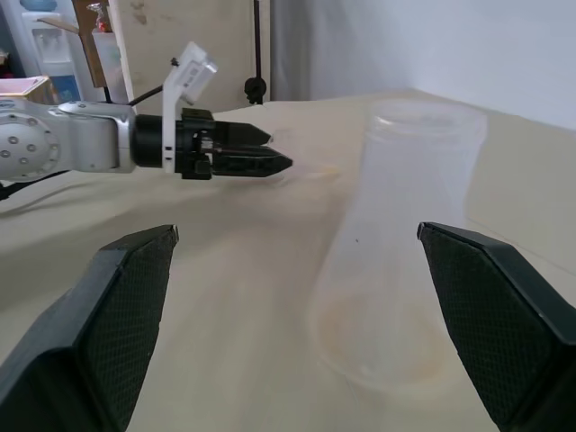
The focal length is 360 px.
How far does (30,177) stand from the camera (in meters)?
0.278

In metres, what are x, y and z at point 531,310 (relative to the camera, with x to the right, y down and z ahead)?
(0.043, 0.017, 0.060)

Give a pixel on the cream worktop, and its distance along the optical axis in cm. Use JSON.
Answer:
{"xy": [226, 298], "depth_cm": 24.4}

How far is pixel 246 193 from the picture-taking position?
14.29 inches

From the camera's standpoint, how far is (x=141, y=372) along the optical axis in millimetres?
76

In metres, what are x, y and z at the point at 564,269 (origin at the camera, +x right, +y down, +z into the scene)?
(0.211, 0.042, 0.262)

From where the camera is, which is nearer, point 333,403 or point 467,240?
point 467,240

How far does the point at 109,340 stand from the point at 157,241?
0.031 m

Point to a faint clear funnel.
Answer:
[301,153]

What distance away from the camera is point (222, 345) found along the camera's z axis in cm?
21.1

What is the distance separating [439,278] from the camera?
0.092m

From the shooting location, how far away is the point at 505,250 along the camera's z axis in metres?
0.073

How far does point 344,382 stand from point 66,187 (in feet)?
1.140

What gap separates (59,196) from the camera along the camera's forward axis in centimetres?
36.4

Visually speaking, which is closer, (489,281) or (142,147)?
(489,281)

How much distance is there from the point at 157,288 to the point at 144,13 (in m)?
0.911

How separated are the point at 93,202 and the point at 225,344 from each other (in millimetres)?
230

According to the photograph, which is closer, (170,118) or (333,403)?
(333,403)

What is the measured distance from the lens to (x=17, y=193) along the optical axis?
364 millimetres
